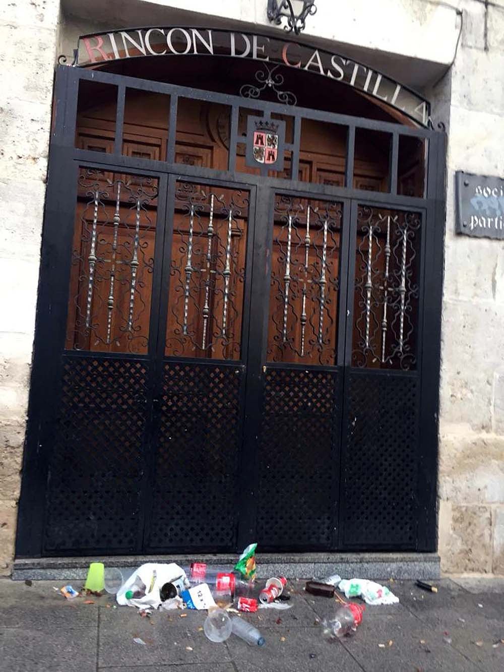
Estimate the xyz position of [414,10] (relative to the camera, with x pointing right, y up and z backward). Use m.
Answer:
(1.28, 2.56, -4.72)

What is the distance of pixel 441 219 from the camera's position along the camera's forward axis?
4.76 meters

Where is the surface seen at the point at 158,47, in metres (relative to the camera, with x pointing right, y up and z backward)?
(-0.70, 2.17, -4.51)

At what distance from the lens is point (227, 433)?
429cm

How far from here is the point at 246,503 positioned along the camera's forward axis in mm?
4285

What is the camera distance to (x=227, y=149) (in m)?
5.12

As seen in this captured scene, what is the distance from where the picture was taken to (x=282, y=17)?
4.48 metres

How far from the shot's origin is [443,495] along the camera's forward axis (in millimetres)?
4621

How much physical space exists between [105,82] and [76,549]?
126 inches

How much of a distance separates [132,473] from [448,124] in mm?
3617

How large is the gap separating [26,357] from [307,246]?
2.13m

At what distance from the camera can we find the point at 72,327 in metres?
4.58

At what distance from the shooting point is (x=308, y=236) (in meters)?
4.48

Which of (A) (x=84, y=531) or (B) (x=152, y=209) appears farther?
(B) (x=152, y=209)

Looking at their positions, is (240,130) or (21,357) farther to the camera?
(240,130)

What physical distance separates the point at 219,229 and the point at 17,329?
1.78m

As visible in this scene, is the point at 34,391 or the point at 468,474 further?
the point at 468,474

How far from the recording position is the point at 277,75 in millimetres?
4859

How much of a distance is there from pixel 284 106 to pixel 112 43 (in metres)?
1.33

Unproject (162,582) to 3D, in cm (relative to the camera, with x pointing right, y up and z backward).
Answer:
(-56, -154, -374)

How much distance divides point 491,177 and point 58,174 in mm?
3320
